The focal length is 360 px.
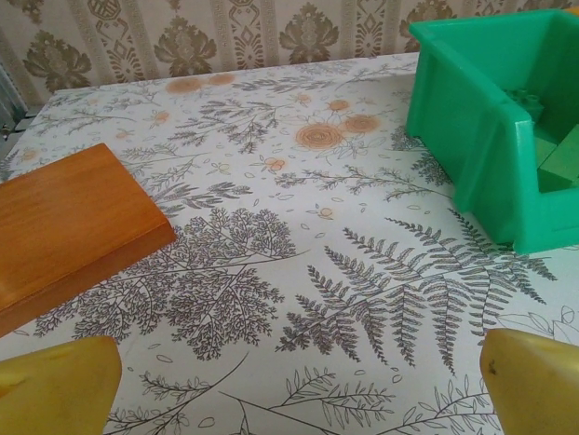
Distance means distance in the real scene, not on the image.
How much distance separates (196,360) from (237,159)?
6.53 inches

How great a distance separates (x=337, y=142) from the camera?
303 mm

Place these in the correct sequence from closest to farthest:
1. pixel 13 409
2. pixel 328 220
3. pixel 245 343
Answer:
pixel 13 409 < pixel 245 343 < pixel 328 220

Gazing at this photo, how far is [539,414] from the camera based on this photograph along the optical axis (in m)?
0.07

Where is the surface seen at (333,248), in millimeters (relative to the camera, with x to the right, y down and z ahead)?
(27, 19, 223)

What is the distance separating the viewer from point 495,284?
0.20 m

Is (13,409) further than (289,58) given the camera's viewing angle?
No

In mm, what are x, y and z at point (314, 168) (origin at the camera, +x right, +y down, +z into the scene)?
(19, -38, 281)

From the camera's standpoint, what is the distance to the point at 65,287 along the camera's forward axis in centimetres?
20.2

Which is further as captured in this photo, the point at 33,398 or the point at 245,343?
the point at 245,343

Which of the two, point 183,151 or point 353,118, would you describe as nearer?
point 183,151

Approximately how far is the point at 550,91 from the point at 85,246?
0.35 m

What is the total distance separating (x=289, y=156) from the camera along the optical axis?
294 millimetres

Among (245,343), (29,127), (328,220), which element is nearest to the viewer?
(245,343)

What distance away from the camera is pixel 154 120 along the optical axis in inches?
13.72

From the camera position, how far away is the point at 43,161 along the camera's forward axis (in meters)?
0.31

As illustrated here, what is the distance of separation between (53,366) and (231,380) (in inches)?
4.24

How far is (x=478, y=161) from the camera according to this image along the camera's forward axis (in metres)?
0.20

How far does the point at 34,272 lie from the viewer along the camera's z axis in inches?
7.94

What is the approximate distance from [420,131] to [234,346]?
0.22m

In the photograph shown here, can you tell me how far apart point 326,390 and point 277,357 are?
0.03 m

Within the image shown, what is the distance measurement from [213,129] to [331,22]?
0.20 metres

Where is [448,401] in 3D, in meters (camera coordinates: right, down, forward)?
(0.070, 0.081, 0.157)
